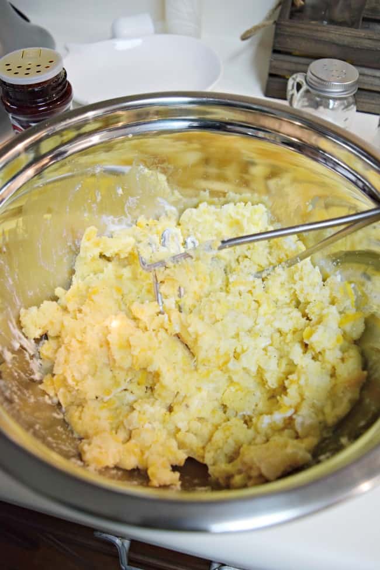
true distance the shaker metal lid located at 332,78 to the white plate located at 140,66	24.2 centimeters.
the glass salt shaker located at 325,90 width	6.6 centimeters.
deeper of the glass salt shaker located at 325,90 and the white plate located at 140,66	The white plate.
